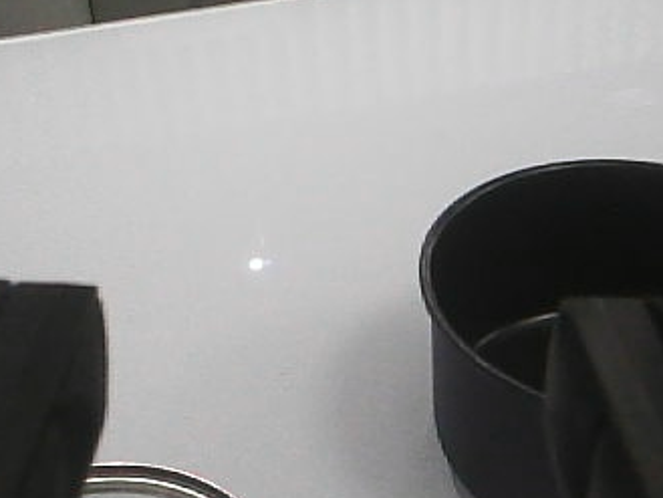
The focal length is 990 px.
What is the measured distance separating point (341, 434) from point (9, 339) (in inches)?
14.20

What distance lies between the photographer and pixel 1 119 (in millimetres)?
721

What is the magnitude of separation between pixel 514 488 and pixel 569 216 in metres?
0.141

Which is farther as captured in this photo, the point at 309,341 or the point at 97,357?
the point at 309,341

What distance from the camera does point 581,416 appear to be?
4.08 inches

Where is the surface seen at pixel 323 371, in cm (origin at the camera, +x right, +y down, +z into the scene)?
(-0.4, 5.8, 48.3)

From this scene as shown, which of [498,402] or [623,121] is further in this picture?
[623,121]

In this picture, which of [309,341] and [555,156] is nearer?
[309,341]

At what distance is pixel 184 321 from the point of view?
520mm

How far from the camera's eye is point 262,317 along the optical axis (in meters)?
0.519

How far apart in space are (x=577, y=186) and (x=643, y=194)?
0.029 metres

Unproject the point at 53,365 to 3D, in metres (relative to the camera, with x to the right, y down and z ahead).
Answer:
(-0.026, 0.011, 0.096)

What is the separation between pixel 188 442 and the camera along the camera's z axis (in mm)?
453

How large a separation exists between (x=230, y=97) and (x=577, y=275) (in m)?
0.341

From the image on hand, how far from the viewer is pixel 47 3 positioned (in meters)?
1.102

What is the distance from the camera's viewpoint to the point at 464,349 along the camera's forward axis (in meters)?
0.361

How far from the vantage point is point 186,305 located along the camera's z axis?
1.743 ft

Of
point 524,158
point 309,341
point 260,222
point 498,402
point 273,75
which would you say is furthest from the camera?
point 273,75

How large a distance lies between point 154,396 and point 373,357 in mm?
106

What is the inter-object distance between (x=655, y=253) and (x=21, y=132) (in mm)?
452

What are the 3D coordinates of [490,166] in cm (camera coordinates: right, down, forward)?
(10.2, -5.3, 63.3)

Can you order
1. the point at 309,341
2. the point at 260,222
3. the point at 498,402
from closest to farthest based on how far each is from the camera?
the point at 498,402 < the point at 309,341 < the point at 260,222

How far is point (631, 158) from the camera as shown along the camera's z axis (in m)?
0.634
